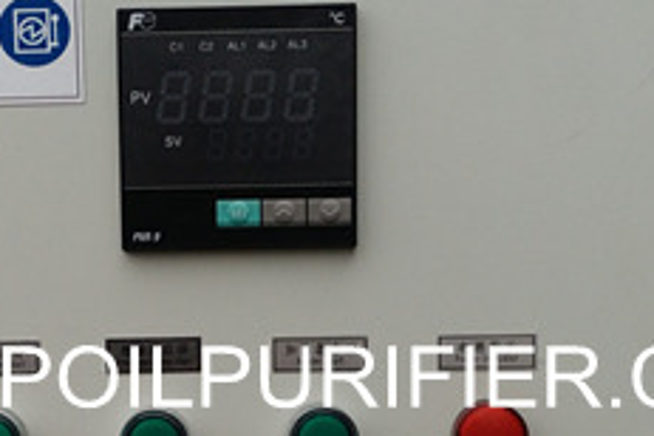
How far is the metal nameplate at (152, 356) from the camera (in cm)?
70.1
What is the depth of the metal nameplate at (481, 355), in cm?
69.5
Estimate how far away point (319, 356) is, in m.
0.70
